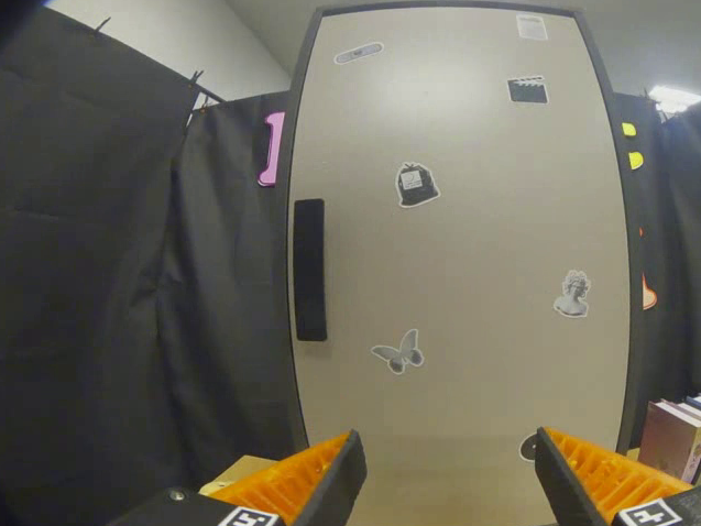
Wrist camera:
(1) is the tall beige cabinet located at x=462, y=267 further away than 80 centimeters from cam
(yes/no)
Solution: No.
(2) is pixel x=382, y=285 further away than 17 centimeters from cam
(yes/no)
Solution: Yes.
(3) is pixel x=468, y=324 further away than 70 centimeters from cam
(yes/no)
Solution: No.
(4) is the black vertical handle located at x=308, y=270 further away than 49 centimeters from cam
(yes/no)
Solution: No.
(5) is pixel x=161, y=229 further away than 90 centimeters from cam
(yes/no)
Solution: Yes.
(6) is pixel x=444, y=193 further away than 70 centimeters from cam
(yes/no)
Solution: No.
